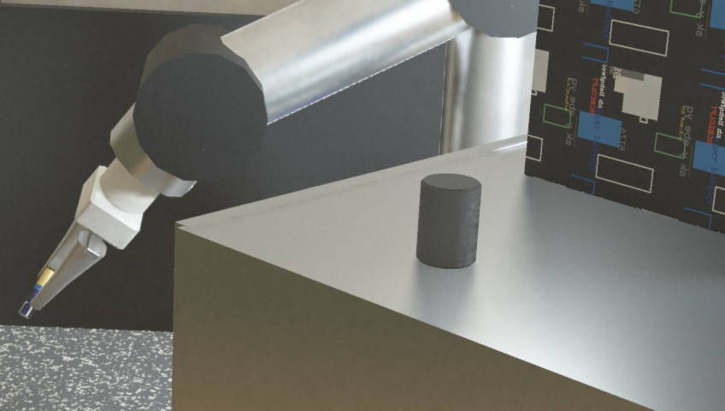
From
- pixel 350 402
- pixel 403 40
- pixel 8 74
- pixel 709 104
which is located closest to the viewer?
pixel 350 402

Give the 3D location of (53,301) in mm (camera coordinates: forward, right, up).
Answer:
(1846, -359, -112)

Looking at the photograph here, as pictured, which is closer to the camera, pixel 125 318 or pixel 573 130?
pixel 573 130

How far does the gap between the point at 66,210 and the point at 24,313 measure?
1.622ft

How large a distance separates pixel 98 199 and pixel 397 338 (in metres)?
0.68

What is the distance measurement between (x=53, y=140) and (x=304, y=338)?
3.872ft

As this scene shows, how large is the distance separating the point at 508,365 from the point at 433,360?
0.121ft

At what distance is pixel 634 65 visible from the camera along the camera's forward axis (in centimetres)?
75.5

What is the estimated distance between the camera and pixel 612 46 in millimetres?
762

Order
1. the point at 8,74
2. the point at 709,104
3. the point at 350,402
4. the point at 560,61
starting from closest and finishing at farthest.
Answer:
1. the point at 350,402
2. the point at 709,104
3. the point at 560,61
4. the point at 8,74

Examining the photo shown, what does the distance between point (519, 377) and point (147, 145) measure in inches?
26.07

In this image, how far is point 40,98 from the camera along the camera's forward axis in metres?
1.77

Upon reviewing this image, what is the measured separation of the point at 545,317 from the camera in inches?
24.57

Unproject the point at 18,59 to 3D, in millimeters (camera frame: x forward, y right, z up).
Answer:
(1759, -381, 161)

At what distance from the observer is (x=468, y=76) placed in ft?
4.20

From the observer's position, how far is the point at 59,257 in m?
1.34

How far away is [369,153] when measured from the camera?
1.80 meters

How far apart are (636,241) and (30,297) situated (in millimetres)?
735

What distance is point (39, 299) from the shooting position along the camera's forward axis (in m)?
1.31

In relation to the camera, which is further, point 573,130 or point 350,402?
point 573,130

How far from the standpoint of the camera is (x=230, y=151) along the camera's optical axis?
120.6cm

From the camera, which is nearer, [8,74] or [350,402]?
[350,402]

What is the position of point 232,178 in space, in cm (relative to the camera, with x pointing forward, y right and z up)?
(180.8, -14.8, 3.1)
